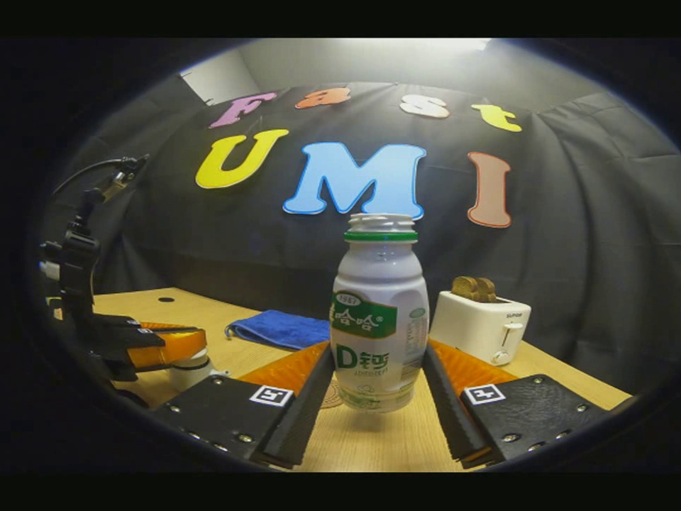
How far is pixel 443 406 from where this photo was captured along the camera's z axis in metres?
0.064

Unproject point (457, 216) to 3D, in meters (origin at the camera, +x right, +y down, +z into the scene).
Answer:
(0.293, -0.121, 0.482)

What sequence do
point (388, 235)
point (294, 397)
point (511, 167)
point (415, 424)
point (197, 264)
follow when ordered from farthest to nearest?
point (197, 264) > point (511, 167) > point (415, 424) > point (388, 235) > point (294, 397)

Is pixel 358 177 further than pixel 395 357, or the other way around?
pixel 358 177

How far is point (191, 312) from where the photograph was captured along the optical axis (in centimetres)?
46.0

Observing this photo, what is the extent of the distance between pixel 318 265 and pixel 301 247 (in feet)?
0.226

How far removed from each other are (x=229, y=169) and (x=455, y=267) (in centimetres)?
79.0

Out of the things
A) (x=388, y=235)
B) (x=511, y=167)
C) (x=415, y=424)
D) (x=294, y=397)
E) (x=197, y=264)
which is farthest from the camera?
(x=197, y=264)

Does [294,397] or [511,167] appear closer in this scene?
[294,397]

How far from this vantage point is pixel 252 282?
1.949 feet

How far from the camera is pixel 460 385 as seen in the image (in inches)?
2.70

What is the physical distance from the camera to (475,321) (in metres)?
0.284

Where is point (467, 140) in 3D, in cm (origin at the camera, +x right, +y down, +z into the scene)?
(36.2, -41.3, 45.8)

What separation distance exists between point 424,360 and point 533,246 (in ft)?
2.035

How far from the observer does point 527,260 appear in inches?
17.40

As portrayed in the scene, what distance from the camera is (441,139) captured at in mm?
473

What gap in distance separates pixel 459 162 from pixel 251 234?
633 mm

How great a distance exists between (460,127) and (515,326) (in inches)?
25.47

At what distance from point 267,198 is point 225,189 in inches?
7.91

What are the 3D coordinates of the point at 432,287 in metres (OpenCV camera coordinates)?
(0.230, 0.090, 0.502)

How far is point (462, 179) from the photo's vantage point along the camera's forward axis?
18.51 inches

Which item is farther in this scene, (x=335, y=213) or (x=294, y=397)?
(x=335, y=213)

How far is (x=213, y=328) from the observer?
15.55 inches
